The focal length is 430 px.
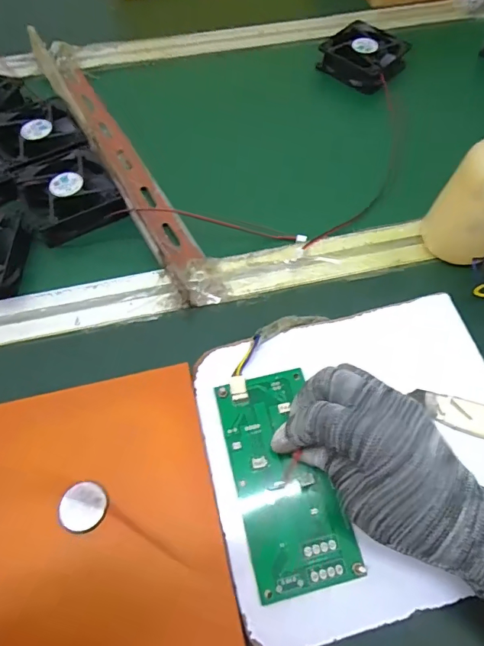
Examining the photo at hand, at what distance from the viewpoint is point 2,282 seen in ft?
1.167

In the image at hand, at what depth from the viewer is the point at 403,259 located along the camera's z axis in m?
0.387

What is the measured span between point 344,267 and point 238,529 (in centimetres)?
22.9

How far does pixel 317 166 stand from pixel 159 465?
1.293 feet

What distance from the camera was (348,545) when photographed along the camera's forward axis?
10.49 inches

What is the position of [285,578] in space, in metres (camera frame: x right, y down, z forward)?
(0.026, 0.151, 0.257)

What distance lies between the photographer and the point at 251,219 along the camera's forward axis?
1.676 ft

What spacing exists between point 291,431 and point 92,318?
0.193m

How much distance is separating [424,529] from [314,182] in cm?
41.1

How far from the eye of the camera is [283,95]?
514 mm

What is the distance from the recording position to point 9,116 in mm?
441

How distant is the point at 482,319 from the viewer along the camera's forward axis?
1.170 ft

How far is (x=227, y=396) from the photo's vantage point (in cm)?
30.4

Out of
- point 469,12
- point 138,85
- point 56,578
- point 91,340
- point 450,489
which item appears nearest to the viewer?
point 450,489

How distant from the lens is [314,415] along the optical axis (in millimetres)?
247

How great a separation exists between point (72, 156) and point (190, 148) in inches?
4.91

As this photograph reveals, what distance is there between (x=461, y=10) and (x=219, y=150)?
0.394 meters

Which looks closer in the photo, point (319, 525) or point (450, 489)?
point (450, 489)

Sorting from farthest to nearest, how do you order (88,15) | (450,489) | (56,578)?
(88,15), (56,578), (450,489)

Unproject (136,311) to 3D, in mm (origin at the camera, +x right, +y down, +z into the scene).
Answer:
(-88, -10, 360)

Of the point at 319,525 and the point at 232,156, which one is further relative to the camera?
the point at 232,156

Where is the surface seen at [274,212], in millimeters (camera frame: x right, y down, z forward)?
(39, -132, 520)

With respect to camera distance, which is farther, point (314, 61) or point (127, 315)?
point (314, 61)
